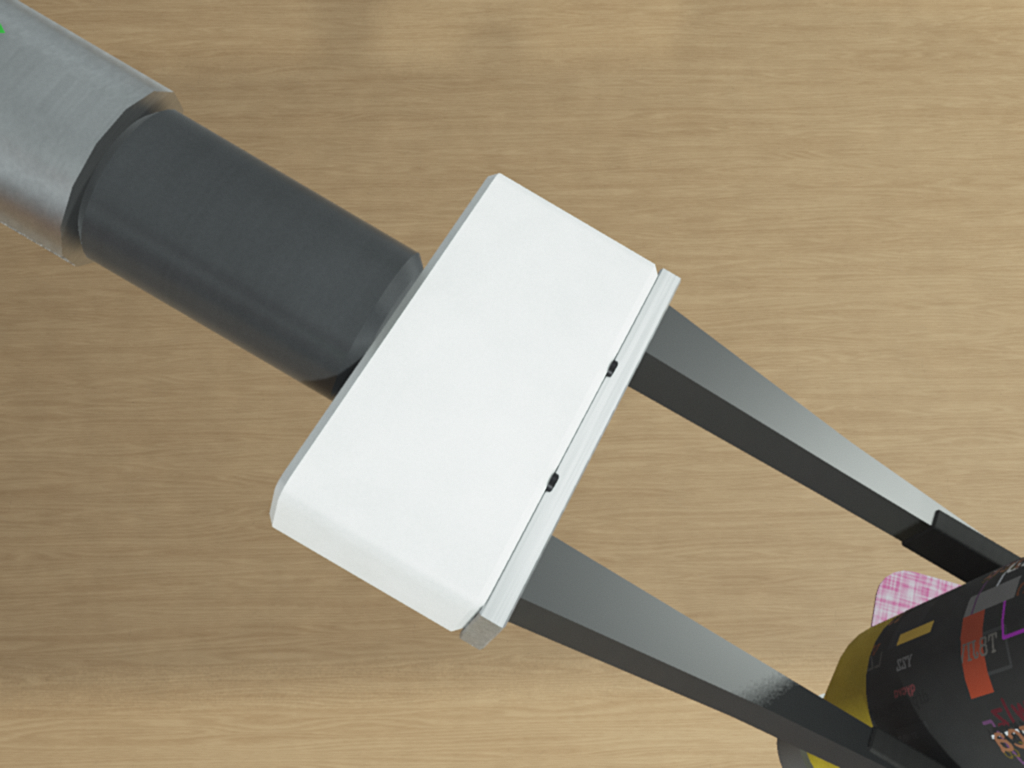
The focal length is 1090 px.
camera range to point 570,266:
10.4in
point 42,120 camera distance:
9.1in
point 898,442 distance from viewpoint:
59.2in
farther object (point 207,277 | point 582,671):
point 582,671
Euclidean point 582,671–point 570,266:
46.1in
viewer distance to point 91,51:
9.7in
